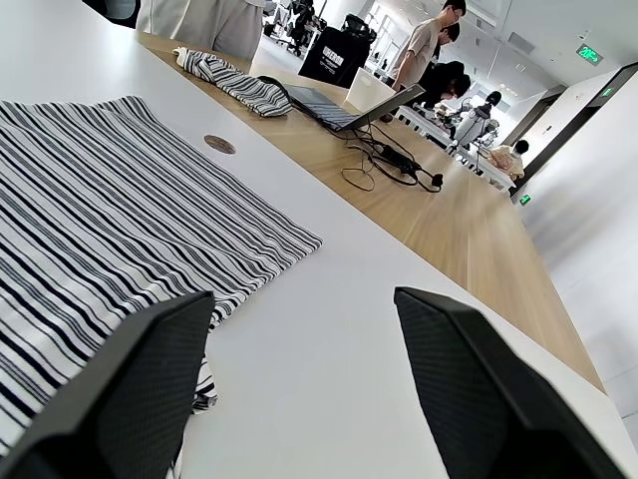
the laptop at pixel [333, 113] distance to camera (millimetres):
813
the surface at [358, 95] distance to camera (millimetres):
1032
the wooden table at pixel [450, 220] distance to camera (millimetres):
687
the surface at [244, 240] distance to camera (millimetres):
308
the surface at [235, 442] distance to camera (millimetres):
181
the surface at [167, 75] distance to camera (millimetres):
520
